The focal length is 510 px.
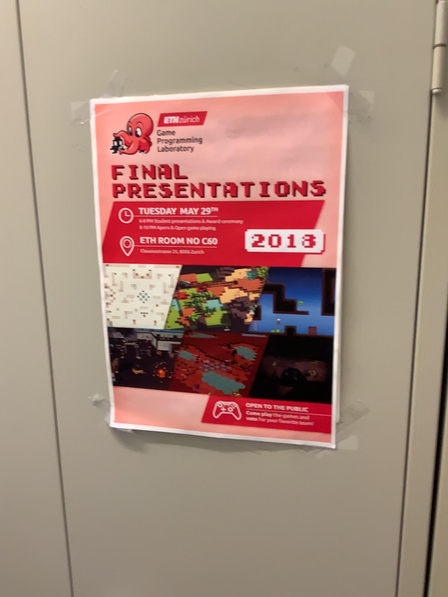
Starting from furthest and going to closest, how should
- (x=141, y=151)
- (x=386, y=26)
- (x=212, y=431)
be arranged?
(x=212, y=431), (x=141, y=151), (x=386, y=26)

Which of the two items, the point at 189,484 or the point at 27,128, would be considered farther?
the point at 189,484

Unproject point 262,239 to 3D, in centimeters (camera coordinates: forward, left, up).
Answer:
(59, -5, 7)

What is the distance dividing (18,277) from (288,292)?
369mm

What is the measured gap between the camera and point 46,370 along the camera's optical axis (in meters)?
0.71

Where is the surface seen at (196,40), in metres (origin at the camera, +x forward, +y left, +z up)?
(0.56, 0.03, 0.29)

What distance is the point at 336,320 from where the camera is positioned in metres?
0.59

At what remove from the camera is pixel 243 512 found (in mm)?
682

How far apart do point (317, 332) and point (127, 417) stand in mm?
283

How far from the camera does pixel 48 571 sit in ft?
2.58

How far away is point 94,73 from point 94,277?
247mm

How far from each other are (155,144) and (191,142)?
0.04m

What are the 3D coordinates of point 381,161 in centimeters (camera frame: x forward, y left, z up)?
(54, -17, 15)

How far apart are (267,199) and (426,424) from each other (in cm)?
32

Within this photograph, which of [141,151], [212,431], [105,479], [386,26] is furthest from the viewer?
[105,479]

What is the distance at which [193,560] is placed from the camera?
0.72 meters

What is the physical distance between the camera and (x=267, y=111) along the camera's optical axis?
0.56 meters

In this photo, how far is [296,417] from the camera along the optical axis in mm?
630

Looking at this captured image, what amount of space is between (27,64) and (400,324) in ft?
1.78

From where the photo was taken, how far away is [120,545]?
74 cm

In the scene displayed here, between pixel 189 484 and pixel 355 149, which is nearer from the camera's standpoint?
pixel 355 149

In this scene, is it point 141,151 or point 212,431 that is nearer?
point 141,151

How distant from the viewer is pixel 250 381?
0.63 metres
